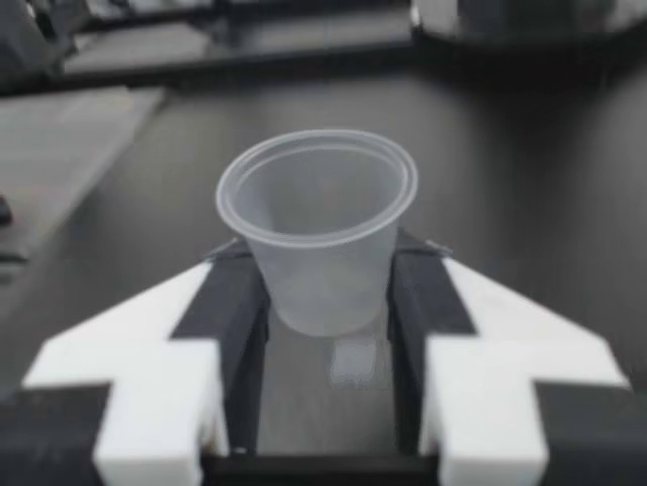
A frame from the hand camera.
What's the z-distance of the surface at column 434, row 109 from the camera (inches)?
approx. 18.5 inches
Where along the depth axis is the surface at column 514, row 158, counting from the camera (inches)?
approx. 15.6 inches
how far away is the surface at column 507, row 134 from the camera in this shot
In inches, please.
approx. 16.7 inches
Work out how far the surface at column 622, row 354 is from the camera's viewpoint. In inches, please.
approx. 10.2 inches
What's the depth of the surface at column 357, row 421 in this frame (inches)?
approx. 10.0 inches
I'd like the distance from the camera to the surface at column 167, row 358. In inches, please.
approx. 2.7 inches
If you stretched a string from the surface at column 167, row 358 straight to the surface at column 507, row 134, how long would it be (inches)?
approx. 15.4 inches
